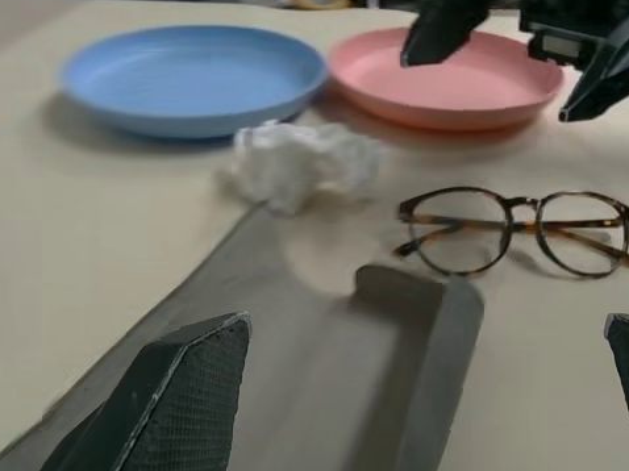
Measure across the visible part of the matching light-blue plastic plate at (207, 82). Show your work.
Physical size ≈ 18.4 cm
Endpoints: (65, 82), (323, 82)
Size in pixels = 323 - 65 = 258 px
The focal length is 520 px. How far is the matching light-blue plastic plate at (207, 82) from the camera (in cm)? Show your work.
Distance from the camera = focal length · physical size / size in pixels = 520 · 18.4 / 258 = 37.1 cm
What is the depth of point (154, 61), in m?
0.448
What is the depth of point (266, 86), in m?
0.419
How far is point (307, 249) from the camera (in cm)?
27.4
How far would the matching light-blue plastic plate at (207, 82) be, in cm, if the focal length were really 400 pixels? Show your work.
Distance from the camera = focal length · physical size / size in pixels = 400 · 18.4 / 258 = 28.5 cm
